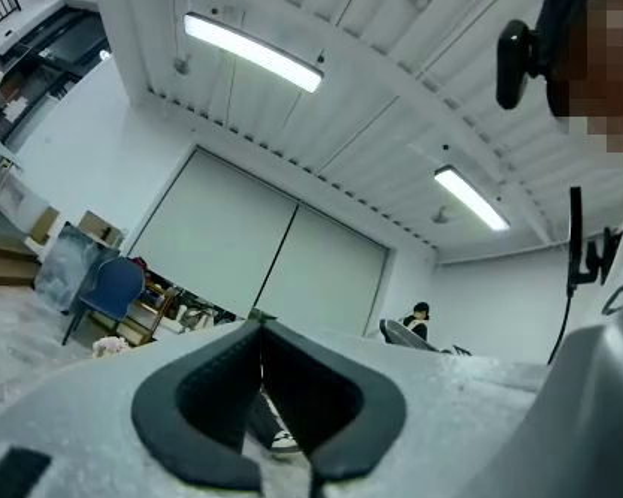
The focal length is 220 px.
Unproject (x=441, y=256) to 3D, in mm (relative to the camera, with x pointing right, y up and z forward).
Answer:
(2282, -184, 3892)

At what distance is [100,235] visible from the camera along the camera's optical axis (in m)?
1.861

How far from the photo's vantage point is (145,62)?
166.1 cm

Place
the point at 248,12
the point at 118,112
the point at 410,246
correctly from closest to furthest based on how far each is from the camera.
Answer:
the point at 248,12, the point at 118,112, the point at 410,246

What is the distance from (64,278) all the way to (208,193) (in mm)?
1985

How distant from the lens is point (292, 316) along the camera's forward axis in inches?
119.30

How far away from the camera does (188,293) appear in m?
2.532

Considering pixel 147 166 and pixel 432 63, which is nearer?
pixel 432 63

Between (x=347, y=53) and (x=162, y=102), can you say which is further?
(x=162, y=102)

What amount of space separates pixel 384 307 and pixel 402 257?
84.6 cm

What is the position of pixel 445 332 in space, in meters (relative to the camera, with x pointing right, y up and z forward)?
(2.071, -1.309, 3.342)

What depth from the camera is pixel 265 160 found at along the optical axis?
284.9 centimetres

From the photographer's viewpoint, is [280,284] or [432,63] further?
[280,284]

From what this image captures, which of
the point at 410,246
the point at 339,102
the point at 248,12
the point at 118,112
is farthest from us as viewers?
the point at 410,246

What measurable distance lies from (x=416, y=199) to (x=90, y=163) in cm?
430.6

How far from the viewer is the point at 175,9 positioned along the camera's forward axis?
105.9cm

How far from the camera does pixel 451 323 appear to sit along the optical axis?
3.338 m

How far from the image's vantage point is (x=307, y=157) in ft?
9.076

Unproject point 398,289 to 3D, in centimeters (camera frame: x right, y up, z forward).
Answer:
(135.7, -64.5, 358.7)

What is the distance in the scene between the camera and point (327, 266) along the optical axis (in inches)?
131.76

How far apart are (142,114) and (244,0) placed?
226.5cm

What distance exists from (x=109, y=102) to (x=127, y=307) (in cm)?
298.1

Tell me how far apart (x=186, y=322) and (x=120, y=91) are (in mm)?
3480
